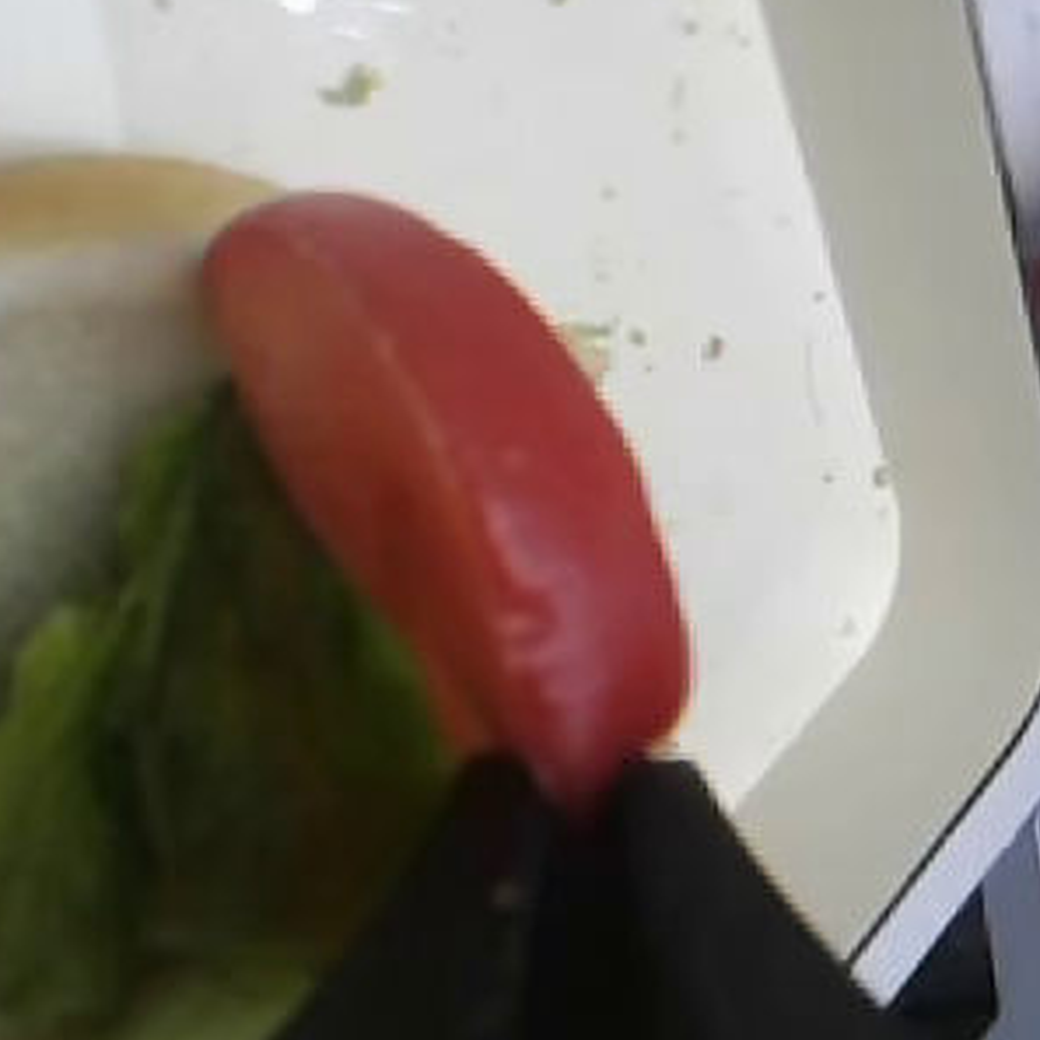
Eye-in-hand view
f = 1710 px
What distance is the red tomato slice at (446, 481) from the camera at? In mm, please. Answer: 112mm.
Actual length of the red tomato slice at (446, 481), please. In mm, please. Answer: 49mm.
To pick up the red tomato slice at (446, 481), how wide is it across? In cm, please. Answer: 2.3cm.
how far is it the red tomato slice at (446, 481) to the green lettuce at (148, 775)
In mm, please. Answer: 39mm.
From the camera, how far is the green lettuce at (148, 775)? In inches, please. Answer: 5.2in.
